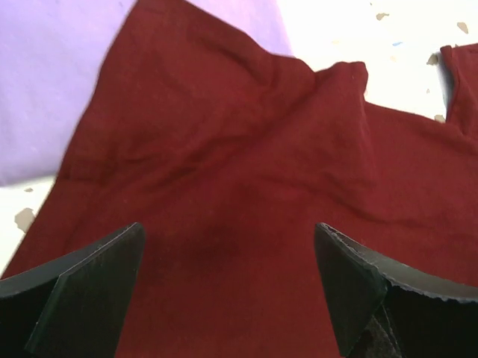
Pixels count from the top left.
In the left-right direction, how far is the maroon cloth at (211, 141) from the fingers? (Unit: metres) 0.016 to the left
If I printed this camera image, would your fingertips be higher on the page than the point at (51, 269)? Yep
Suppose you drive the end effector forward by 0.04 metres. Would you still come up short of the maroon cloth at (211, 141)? Yep
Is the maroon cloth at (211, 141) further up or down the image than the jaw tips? Up
